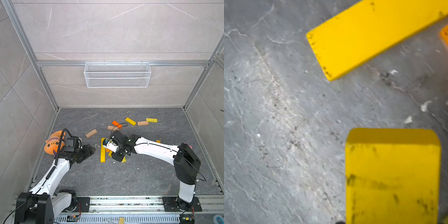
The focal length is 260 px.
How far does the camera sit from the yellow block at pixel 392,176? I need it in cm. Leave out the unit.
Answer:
7.6
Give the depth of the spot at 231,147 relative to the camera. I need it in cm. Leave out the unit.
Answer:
19.0
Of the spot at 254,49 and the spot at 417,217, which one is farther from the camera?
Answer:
spot at 254,49
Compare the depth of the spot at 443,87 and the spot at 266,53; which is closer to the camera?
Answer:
spot at 443,87
